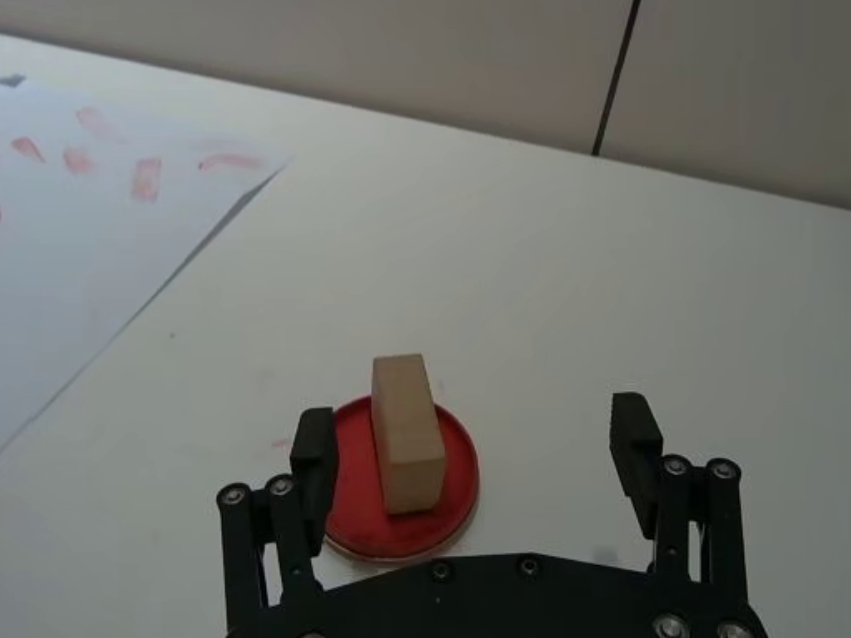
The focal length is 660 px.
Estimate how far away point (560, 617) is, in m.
0.106
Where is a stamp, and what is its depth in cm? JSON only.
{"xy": [405, 432], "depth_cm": 20.2}
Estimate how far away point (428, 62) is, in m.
0.413
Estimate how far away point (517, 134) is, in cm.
43.0
